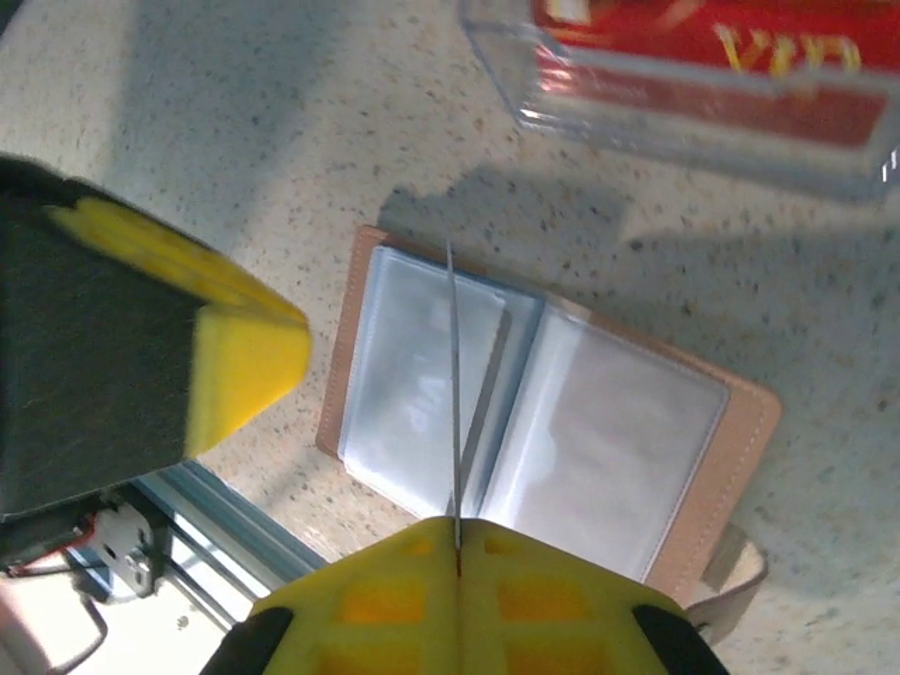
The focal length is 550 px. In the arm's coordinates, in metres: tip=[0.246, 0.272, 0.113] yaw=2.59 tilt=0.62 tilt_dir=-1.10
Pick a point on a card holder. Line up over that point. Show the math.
Card holder: pixel (591, 436)
Going straight down, the gripper lands at: (606, 421)
Gap right in the picture ≈ -0.004 m
Gap up in the picture ≈ -0.006 m
Picture right, in the arm's axes = (cos(yaw), sin(yaw)) = (cos(2.59), sin(2.59)) = (-0.852, 0.524)
Picture up, in the arm's axes = (-sin(yaw), cos(yaw)) = (-0.524, -0.852)
Move = gap right × picture right + gap up × picture up = -0.004 × (-0.852, 0.524) + (-0.006) × (-0.524, -0.852) = (0.007, 0.003) m
Goal = tip + move = (0.246, 0.272) + (0.007, 0.003) = (0.253, 0.275) m
Length of the move = √(0.007² + 0.003²) = 0.008 m
Lined up to begin with (within 0.02 m)? 0.008 < 0.02, so yes
